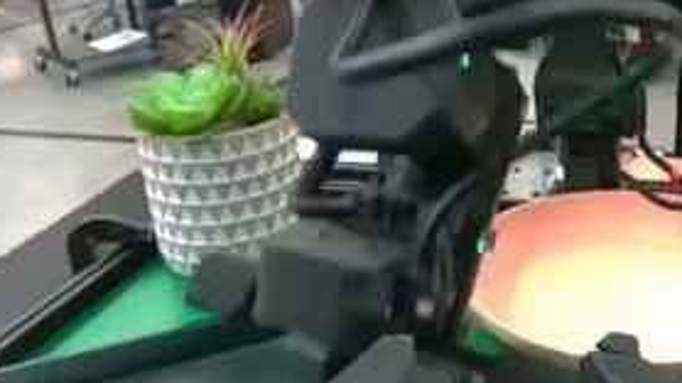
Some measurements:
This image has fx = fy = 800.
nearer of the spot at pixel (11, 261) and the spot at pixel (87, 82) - the spot at pixel (11, 261)
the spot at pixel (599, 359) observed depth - 0.09m
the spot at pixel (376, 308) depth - 0.29m
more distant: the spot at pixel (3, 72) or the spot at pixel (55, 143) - the spot at pixel (3, 72)
